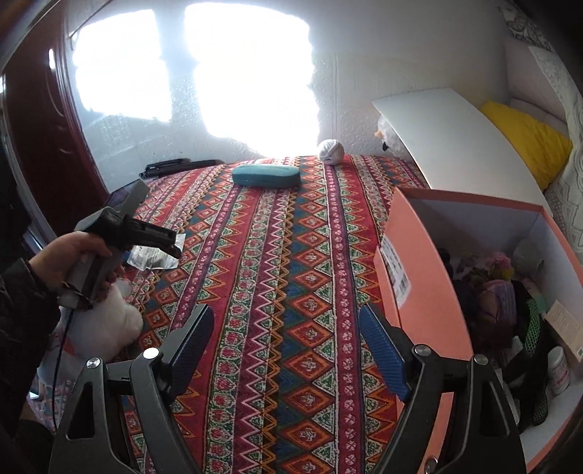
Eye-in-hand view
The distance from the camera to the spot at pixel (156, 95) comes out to 0.54 m.
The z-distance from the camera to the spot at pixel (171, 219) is 0.46 m.
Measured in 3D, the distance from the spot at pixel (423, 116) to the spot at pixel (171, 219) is 0.69 m.
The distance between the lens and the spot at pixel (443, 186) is 0.36 m.
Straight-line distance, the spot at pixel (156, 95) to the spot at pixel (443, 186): 0.88 m.
